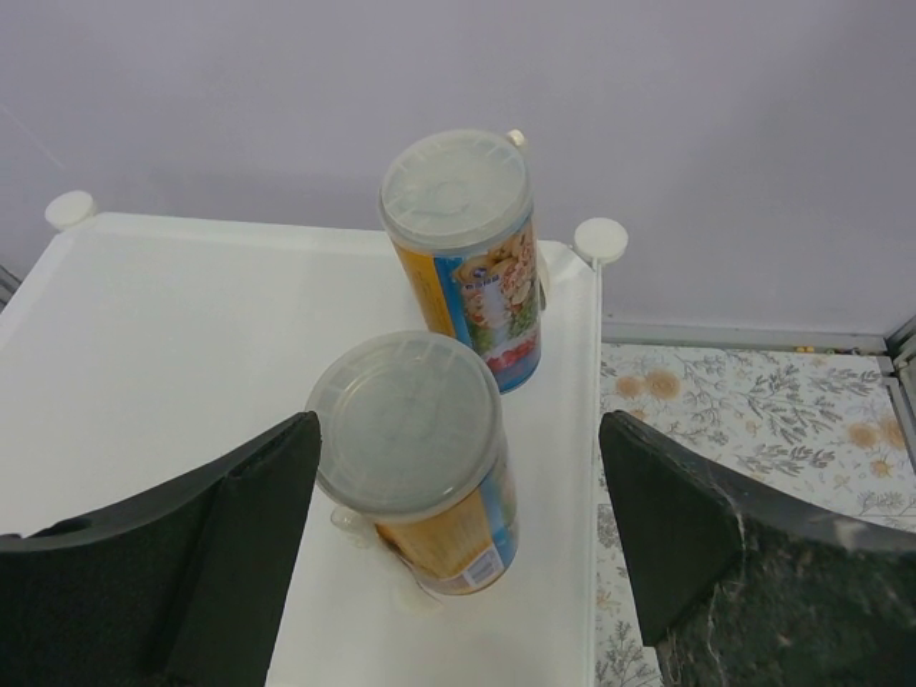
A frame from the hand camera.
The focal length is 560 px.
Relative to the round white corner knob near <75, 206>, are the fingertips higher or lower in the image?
Lower.
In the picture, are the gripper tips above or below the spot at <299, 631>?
Above.
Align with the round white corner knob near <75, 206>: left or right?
Left.
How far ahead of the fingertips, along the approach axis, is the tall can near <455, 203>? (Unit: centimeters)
10.7 centimeters.
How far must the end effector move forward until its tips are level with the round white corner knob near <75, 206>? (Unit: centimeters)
27.4 centimeters.
